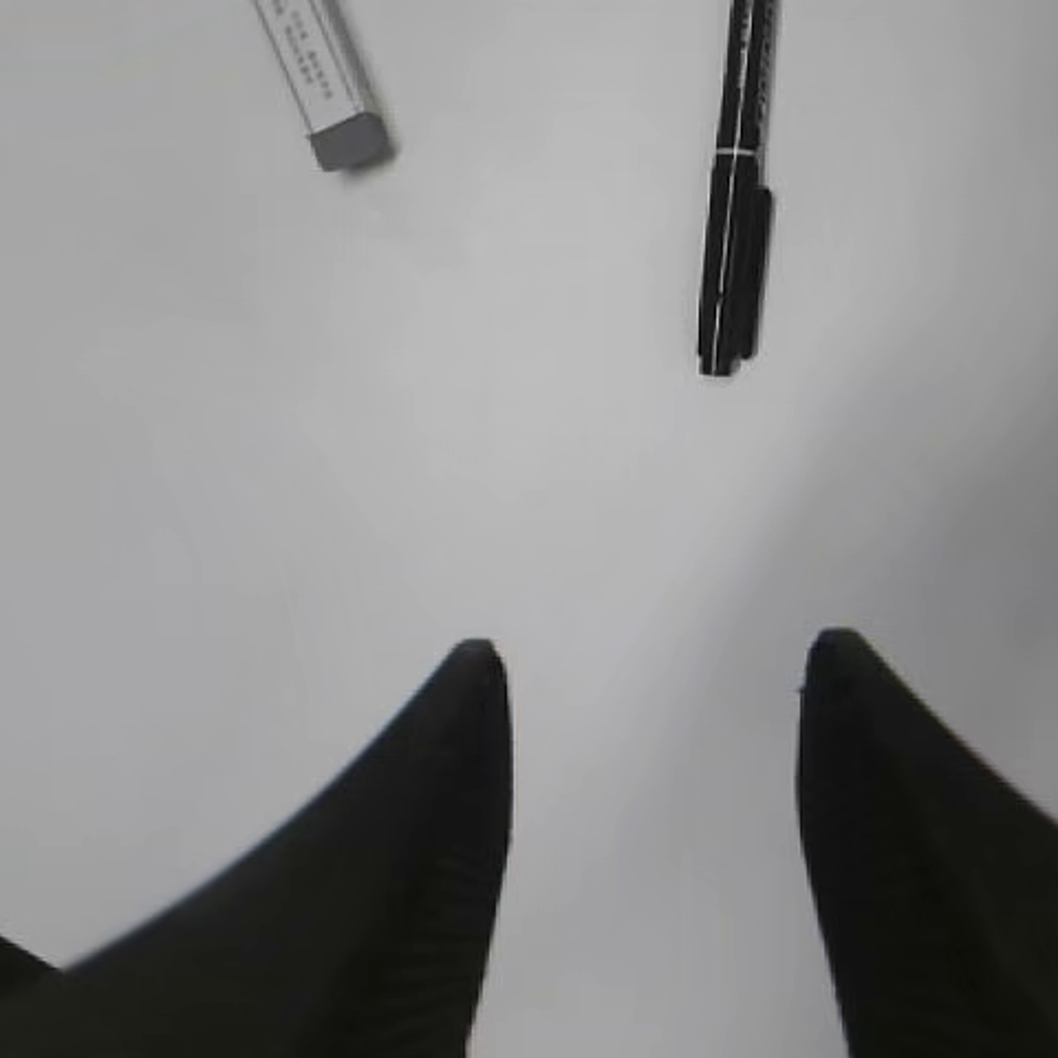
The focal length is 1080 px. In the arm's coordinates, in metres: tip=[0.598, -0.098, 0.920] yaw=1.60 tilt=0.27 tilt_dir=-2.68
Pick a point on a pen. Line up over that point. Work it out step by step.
Pen: at (735, 210)
Spot straight below the gripper: (714, 494)
Error right in the image: about 0.004 m
Error up in the image: about 0.065 m
Image right, in the arm's axes = (cos(yaw), sin(yaw)) = (cos(1.60), sin(1.60)) = (-0.029, 1.000)
Image up, in the arm's axes = (-sin(yaw), cos(yaw)) = (-1.000, -0.029)
Move = error right * image right + error up * image up = 0.004 * (-0.029, 1.000) + 0.065 * (-1.000, -0.029) = (-0.065, 0.002) m
New position = tip + move = (0.598, -0.098) + (-0.065, 0.002) = (0.533, -0.096) m
Distance to move = sqrt((-0.065)^2 + 0.002^2) = 0.065 m
Lined up to begin with (within 0.02 m)? 0.065 >= 0.02, so no
